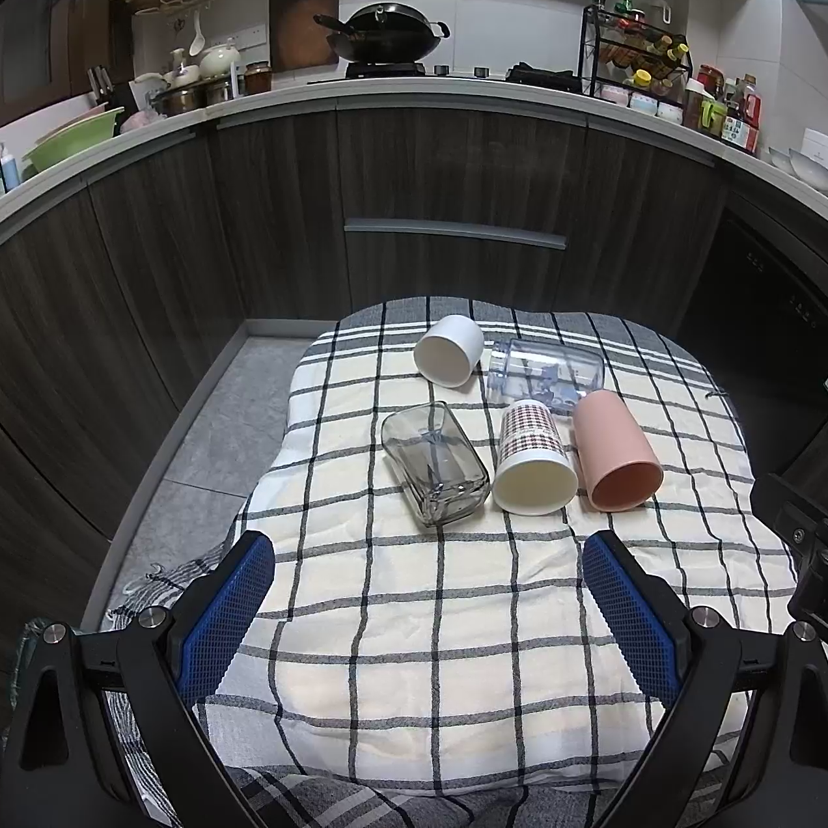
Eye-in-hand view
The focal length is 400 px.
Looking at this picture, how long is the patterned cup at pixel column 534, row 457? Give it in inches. 4.0
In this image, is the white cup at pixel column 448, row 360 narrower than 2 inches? no
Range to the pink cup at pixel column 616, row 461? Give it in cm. 31.3
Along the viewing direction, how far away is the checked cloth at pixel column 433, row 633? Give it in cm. 27.5
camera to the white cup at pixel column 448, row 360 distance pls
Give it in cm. 42.9
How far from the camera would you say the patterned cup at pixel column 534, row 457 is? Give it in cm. 31.1
